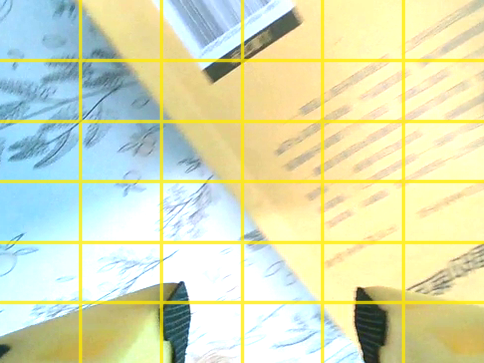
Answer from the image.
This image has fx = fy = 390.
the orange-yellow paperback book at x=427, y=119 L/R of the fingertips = right
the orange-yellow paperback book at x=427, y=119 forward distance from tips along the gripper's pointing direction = 5.1 cm
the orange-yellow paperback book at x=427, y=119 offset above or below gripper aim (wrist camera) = 2.8 cm up
